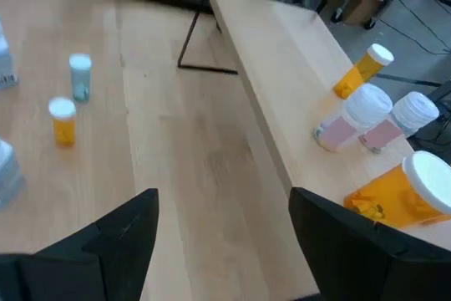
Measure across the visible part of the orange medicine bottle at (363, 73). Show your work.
Real size ≈ 2.3 cm
Edges: (355, 65), (369, 79)
Size in pixels = √((369 - 355)² + (79 - 65)²) = 20 px
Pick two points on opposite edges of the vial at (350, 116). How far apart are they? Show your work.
Real size ≈ 3.4 cm
Edges: (339, 104), (364, 132)
Size in pixels = √((364 - 339)² + (132 - 104)²) = 38 px
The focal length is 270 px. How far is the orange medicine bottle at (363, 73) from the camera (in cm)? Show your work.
Depth = focal length × real size / size in pixels = 270 × 2.3 / 20 = 31.1 cm
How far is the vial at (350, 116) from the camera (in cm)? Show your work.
Depth = focal length × real size / size in pixels = 270 × 3.4 / 38 = 24.2 cm
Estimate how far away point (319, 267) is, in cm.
8.5
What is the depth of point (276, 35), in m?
0.356
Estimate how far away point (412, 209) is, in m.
0.190
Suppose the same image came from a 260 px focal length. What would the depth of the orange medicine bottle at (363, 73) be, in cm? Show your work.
Depth = focal length × real size / size in pixels = 260 × 2.3 / 20 = 29.9 cm
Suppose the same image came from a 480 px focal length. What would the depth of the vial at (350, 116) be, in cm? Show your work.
Depth = focal length × real size / size in pixels = 480 × 3.4 / 38 = 42.9 cm
